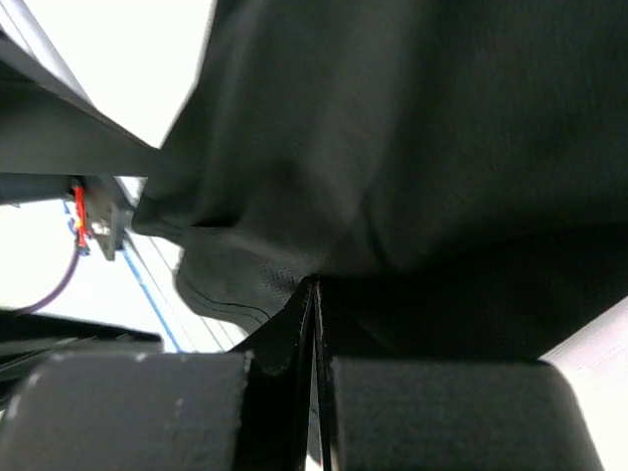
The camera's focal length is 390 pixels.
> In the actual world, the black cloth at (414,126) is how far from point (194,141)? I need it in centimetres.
11.5 centimetres
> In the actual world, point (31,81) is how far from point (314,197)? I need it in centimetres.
11.7 centimetres
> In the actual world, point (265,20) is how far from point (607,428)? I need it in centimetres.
15.8 centimetres
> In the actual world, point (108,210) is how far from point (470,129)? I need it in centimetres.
28.7 centimetres
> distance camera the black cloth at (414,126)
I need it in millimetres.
109 millimetres
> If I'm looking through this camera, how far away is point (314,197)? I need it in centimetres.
14.1 centimetres
